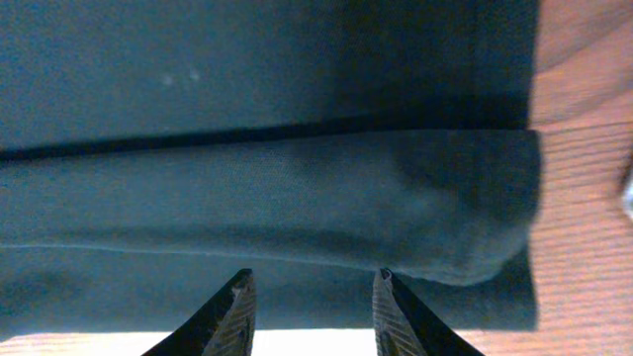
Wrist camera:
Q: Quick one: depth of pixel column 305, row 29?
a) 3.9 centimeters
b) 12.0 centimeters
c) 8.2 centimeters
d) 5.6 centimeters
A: b)
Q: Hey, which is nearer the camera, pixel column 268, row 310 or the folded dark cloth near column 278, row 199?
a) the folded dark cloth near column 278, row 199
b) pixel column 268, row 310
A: a)
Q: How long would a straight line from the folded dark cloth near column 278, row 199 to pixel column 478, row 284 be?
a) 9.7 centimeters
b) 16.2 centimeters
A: a)
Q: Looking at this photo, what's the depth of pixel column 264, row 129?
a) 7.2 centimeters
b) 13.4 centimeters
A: b)
